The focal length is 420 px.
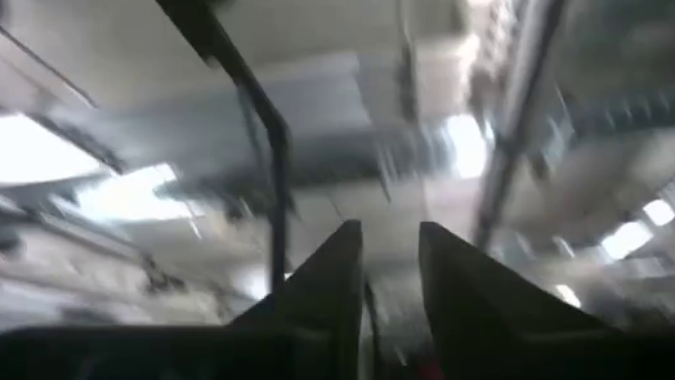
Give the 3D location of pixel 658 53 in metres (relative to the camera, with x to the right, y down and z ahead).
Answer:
(1.189, -0.504, 1.462)

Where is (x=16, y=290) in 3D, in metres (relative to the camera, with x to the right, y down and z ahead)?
(-1.915, 0.598, 2.584)

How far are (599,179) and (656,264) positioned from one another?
1084mm

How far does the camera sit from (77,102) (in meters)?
1.57

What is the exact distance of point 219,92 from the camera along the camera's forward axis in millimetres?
1578

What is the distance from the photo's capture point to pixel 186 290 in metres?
3.22

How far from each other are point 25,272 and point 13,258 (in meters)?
0.11

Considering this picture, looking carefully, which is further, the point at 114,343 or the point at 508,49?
the point at 508,49

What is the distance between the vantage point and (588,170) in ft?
7.02

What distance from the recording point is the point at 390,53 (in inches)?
58.56

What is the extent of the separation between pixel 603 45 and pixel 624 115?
1.575ft

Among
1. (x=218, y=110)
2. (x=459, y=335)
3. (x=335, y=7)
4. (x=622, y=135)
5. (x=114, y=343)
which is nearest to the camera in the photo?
(x=114, y=343)

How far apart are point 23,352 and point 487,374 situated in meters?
0.06

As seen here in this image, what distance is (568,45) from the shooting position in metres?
1.45

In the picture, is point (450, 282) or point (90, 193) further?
point (90, 193)

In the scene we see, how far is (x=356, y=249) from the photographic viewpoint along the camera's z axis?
0.294ft

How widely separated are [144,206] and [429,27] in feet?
5.70

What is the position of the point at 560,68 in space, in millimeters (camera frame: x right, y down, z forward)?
(861, -466, 1550)

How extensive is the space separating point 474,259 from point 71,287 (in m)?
3.19

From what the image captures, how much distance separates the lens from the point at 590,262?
298.2cm

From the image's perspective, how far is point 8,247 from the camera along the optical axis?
2479 millimetres

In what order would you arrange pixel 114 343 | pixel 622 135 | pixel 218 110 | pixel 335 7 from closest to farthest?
pixel 114 343 < pixel 335 7 < pixel 218 110 < pixel 622 135

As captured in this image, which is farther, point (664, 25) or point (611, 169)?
point (611, 169)
